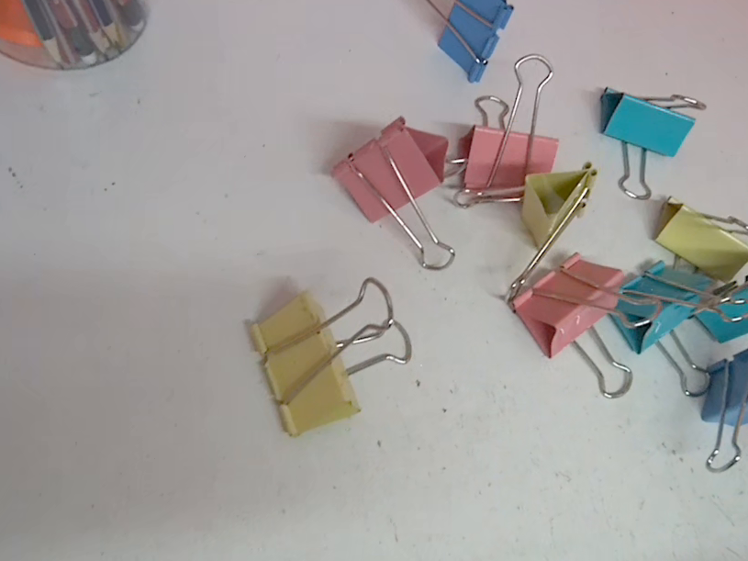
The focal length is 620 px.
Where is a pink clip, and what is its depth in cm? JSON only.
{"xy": [555, 306], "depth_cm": 31.2}
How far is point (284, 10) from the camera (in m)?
0.36
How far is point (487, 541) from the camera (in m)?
0.28
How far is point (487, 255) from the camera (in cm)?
33.4
